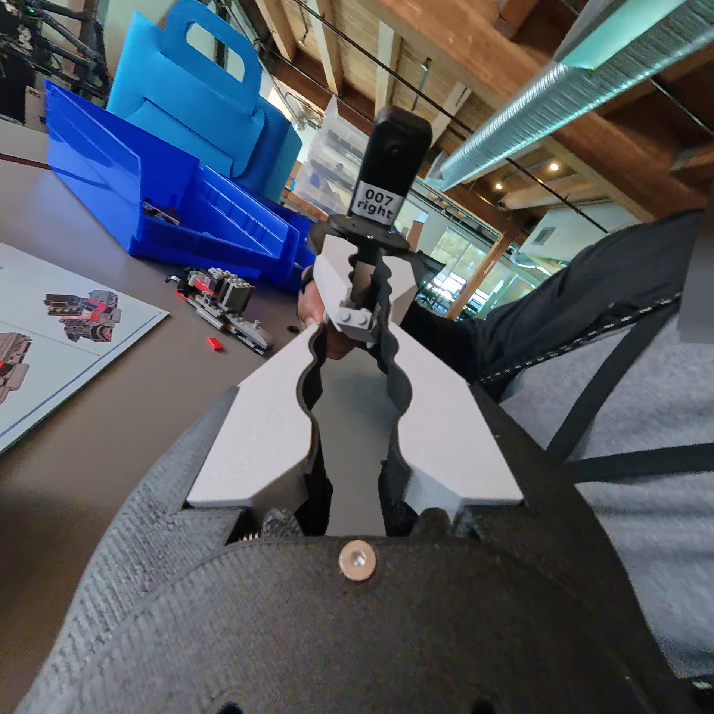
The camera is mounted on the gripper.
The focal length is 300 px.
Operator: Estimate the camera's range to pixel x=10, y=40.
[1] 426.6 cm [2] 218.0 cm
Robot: [2] 218.0 cm
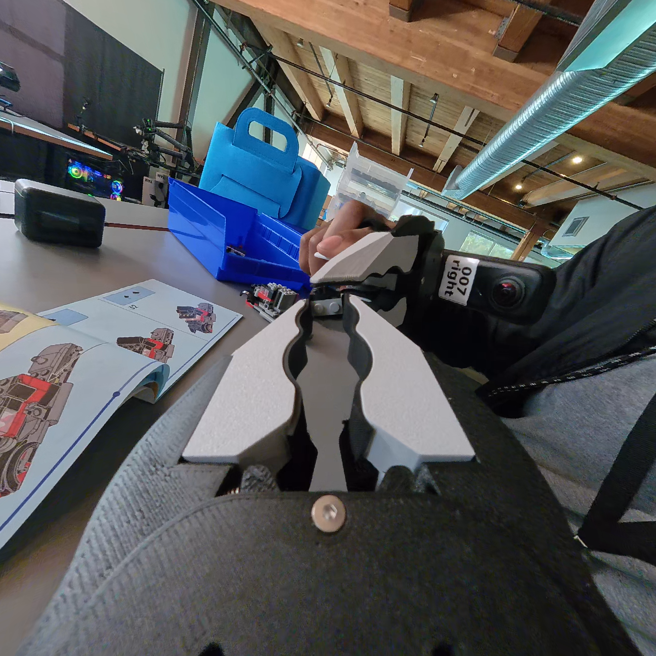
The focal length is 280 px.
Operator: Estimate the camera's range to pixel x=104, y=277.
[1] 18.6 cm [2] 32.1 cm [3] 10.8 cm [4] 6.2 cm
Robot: [2] 32.1 cm
